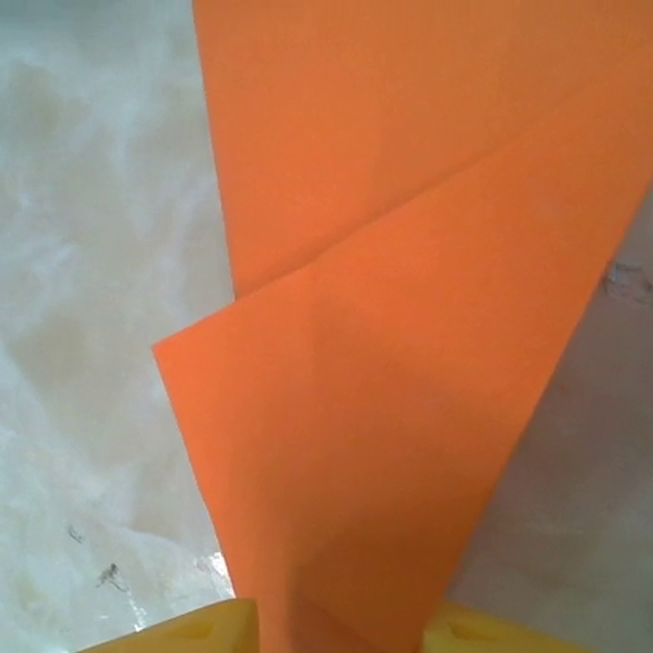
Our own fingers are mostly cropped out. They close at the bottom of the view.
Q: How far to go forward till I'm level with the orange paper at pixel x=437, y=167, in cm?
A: 3.0
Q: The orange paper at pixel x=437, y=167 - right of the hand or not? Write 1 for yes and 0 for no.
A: 1
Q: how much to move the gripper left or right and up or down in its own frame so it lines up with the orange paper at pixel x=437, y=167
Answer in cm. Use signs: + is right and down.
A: 1.5, -6.2
